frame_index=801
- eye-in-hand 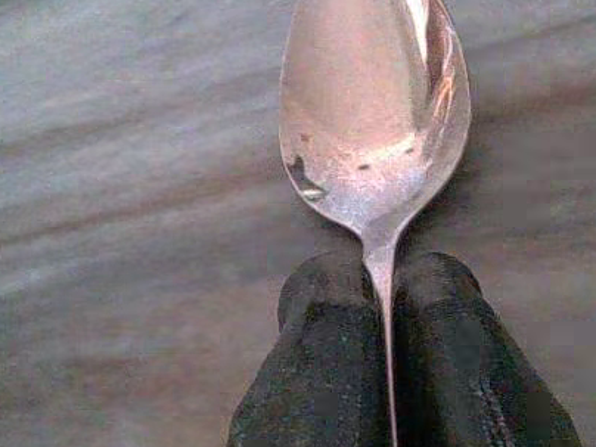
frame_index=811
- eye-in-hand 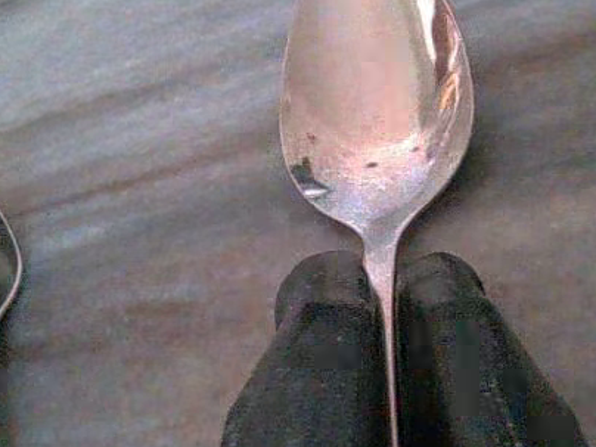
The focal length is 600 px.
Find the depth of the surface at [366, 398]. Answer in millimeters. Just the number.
64
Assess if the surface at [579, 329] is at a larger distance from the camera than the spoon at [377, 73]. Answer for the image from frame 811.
no
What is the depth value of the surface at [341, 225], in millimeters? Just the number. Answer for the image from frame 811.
125
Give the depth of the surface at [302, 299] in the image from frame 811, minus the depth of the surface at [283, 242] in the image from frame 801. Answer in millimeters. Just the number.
-35
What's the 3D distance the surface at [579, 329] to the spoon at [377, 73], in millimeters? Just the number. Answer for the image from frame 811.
67
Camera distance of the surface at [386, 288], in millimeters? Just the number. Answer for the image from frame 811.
108
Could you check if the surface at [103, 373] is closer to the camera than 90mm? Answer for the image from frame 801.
no
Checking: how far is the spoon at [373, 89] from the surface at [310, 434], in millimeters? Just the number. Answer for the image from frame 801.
83
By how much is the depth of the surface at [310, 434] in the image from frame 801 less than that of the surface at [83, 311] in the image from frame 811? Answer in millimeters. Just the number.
80
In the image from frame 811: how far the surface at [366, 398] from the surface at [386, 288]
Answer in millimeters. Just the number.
46
